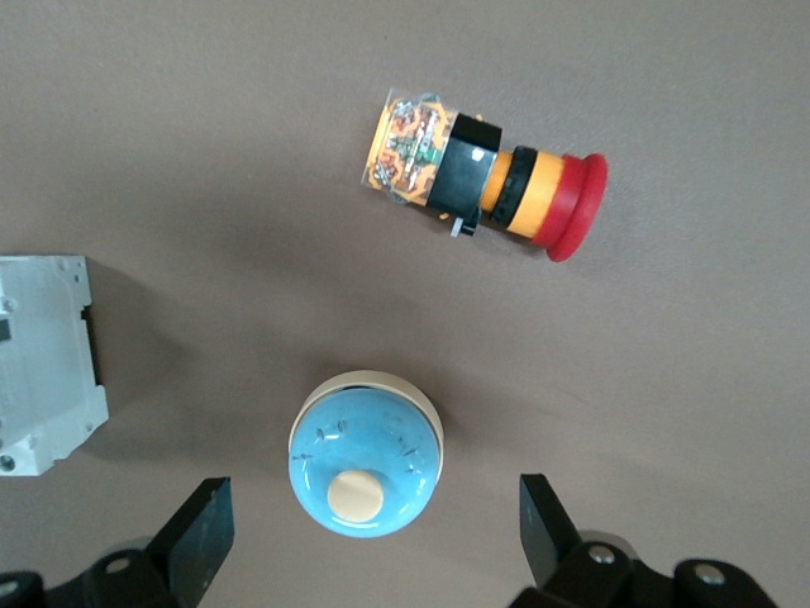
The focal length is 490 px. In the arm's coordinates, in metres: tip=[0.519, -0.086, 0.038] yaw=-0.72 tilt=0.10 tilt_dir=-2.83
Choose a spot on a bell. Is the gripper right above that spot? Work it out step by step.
Bell: pixel (365, 451)
Spot straight below the gripper: (378, 467)
Gap right in the picture: about -0.005 m
Gap up in the picture: about 0.005 m
Picture right, in the arm's axes = (cos(yaw), sin(yaw)) = (cos(-0.72), sin(-0.72)) = (0.752, -0.659)
Picture up, in the arm's axes = (-sin(yaw), cos(yaw)) = (0.659, 0.752)
Move = gap right * picture right + gap up * picture up = -0.005 * (0.752, -0.659) + 0.005 * (0.659, 0.752) = (0.000, 0.007) m
Target = tip + move = (0.519, -0.086) + (0.000, 0.007) = (0.519, -0.079) m
Length of the move = sqrt(0.000^2 + 0.007^2) = 0.007 m
Lined up (within 0.02 m)? 0.007 < 0.02, so yes
